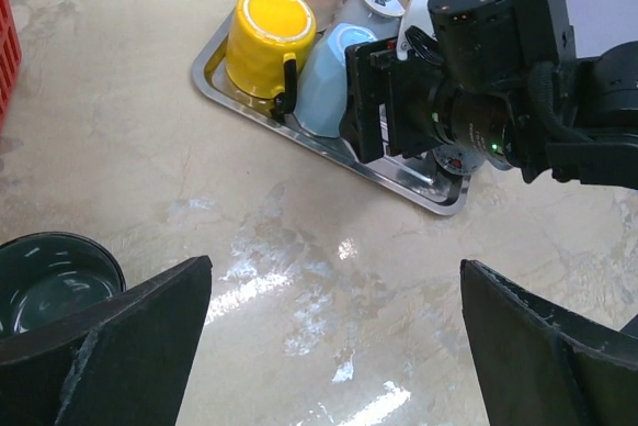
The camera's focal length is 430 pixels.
(1) Is my hand over to the left of the metal tray at pixel (414, 179)?
Solution: Yes.
(2) What horizontal direction in the frame should the mug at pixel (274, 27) be shifted so that it lines up with the gripper?
Solution: Right.
(3) On the screen, to get to the mug, which vertical direction does the metal tray at pixel (414, 179) need to take?
Solution: Up.
